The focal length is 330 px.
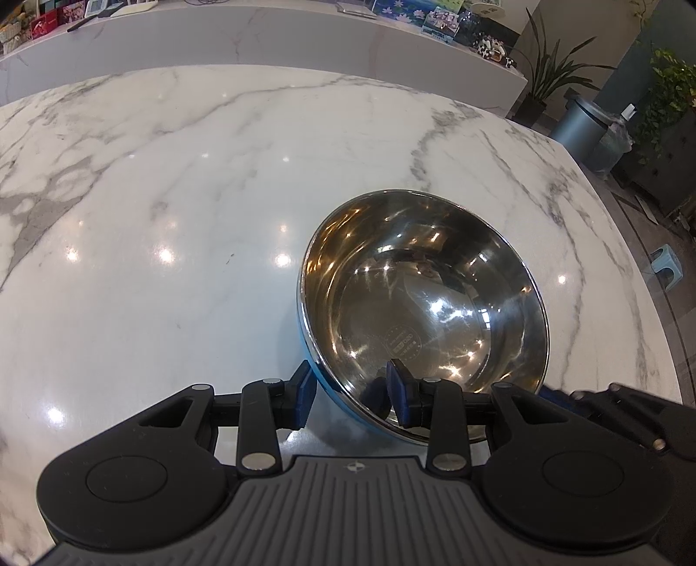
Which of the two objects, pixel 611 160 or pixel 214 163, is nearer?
pixel 214 163

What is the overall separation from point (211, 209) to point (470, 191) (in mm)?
245

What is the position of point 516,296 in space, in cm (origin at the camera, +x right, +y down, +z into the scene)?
(9.0, 0.4, 16.4)

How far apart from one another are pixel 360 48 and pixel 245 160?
1176mm

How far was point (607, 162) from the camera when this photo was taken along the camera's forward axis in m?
1.463

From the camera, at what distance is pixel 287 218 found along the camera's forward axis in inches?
9.01

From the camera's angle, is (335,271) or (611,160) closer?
(335,271)

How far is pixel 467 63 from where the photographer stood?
3.622 feet

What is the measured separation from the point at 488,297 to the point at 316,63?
131.8cm

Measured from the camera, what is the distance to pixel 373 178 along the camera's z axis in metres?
0.275

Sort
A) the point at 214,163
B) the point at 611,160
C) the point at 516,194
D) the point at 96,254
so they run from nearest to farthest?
the point at 96,254
the point at 214,163
the point at 516,194
the point at 611,160

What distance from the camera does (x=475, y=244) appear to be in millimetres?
173

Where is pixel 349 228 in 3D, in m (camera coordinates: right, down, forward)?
(-0.003, -0.030, 0.158)

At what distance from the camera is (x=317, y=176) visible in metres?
0.259

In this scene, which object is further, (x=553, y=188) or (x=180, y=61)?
(x=180, y=61)

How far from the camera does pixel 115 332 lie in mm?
155

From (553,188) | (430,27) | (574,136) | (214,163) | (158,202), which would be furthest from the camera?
(574,136)

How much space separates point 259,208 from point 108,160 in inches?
6.39

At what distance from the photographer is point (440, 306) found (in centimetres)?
17.3

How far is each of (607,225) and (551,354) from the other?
0.333 m

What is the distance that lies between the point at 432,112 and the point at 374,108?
0.093 metres

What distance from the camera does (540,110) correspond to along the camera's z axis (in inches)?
51.67

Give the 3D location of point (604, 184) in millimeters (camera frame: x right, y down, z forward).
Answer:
(1644, -695, 1580)
